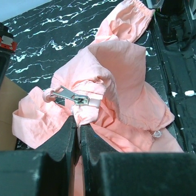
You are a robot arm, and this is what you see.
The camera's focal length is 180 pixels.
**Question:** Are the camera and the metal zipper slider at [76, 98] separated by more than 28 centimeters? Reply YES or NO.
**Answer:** NO

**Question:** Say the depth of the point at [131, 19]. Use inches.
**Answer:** 18.9 inches

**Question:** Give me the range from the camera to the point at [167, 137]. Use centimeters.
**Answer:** 34.3 centimeters

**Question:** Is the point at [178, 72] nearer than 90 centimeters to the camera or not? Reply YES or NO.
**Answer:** YES

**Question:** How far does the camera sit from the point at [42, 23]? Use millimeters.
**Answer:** 615 millimeters

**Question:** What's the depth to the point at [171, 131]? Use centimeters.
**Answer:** 35.1 centimeters

